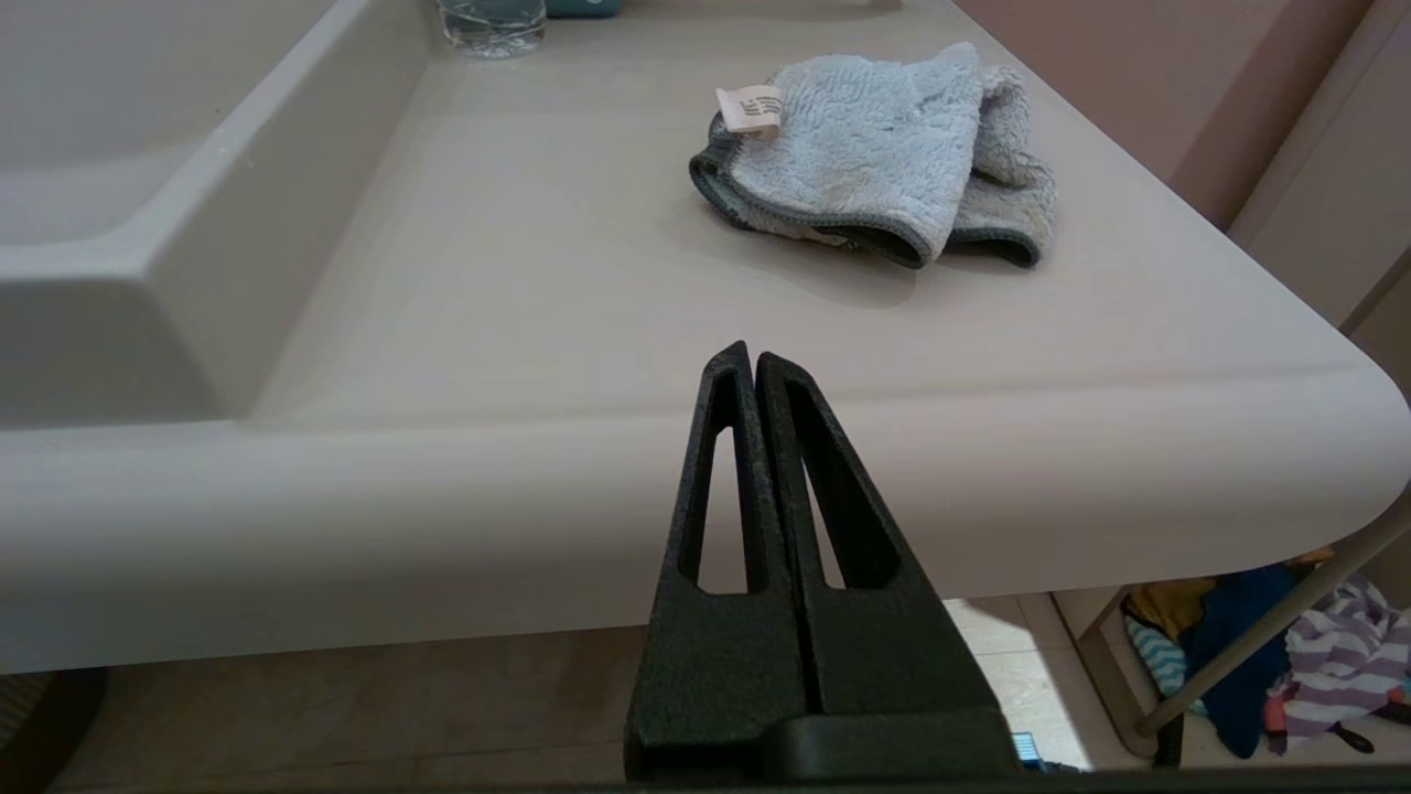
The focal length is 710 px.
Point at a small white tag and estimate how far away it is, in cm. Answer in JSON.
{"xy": [750, 111], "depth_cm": 26.7}
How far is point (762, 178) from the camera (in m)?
0.275
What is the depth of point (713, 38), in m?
0.467
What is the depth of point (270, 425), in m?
0.215
